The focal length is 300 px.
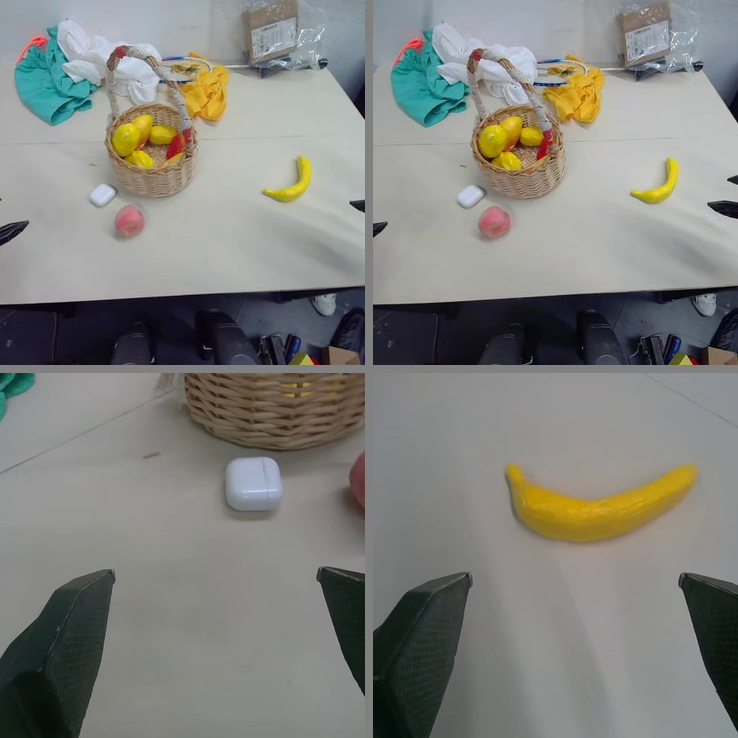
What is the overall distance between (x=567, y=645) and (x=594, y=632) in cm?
1.9

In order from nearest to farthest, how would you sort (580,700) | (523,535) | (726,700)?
(726,700) < (580,700) < (523,535)

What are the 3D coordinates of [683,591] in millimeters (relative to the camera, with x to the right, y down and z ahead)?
(43, 12, 99)

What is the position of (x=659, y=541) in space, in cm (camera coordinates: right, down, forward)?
(7.8, -1.1, 22.5)

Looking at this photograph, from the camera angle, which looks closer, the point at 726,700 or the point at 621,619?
the point at 726,700

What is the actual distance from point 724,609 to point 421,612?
0.073 meters

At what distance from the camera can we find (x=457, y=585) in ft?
0.287

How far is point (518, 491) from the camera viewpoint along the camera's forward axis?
216 millimetres

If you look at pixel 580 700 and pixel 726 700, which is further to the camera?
pixel 580 700

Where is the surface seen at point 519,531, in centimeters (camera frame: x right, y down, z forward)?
(-2.7, -1.8, 22.5)

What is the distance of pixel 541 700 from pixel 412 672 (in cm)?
12.9

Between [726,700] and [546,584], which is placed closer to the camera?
[726,700]

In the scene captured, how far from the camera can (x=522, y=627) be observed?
19.2cm

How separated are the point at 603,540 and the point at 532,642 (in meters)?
0.089

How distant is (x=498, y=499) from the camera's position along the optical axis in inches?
9.31

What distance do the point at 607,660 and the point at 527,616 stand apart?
5.7 centimetres

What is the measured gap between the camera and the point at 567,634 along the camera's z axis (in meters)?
0.191

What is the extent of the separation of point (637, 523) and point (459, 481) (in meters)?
0.143

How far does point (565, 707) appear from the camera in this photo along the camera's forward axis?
6.75 inches

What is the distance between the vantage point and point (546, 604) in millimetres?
200

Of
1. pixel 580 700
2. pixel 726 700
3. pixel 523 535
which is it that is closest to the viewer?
pixel 726 700

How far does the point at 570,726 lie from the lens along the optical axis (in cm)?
16.7

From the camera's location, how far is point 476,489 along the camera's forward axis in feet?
0.786
